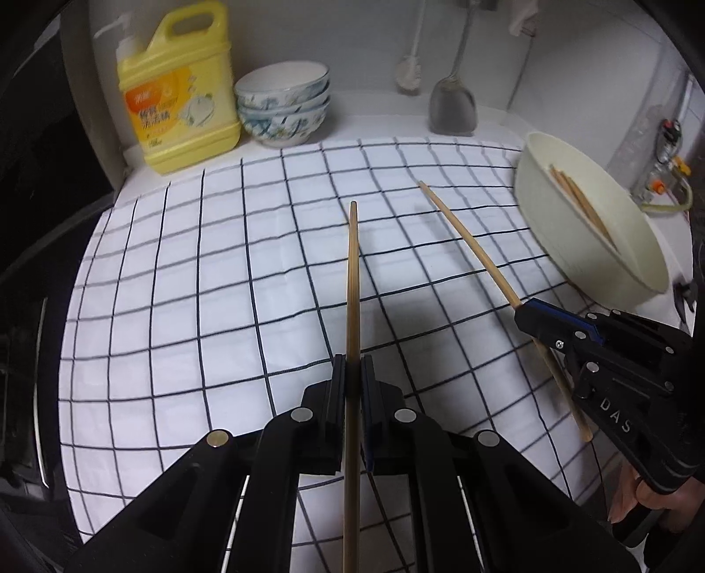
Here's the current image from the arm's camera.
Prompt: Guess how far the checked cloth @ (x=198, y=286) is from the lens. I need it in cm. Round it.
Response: 20 cm

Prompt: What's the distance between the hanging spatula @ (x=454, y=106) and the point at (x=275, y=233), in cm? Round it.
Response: 34 cm

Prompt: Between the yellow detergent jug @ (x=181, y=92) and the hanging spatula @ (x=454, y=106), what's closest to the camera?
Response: The yellow detergent jug

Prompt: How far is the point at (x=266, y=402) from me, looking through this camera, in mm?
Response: 158 mm

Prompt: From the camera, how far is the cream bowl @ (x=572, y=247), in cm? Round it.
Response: 20 cm

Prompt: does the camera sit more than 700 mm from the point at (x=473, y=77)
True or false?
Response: False

